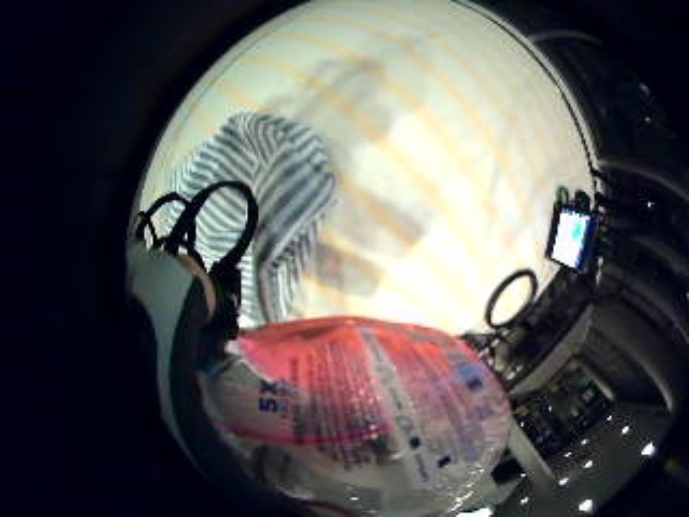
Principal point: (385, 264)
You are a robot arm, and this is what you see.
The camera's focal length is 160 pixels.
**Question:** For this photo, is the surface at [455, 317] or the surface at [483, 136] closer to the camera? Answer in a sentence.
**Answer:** The surface at [455, 317] and the surface at [483, 136] differ in depth, and the closer of them is the surface at [483, 136].

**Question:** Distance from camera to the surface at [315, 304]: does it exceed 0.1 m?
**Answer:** Yes

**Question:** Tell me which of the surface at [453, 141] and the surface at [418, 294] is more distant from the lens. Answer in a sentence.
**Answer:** Between the surface at [418, 294] and the surface at [453, 141], the one that lies farther from the camera is the surface at [418, 294].

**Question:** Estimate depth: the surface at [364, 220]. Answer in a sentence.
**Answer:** Seen from the camera, the surface at [364, 220] lies at a depth of 0.204 m.

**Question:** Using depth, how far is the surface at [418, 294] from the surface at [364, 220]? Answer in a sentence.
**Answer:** The surface at [418, 294] and the surface at [364, 220] sit about 0.138 m from each other.

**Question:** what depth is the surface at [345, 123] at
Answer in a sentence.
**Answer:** From the viewpoint of this photo, the surface at [345, 123] is 0.155 m away.

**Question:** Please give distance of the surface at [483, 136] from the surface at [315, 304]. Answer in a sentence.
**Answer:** The straight-line distance between the surface at [483, 136] and the surface at [315, 304] is 0.363 m.

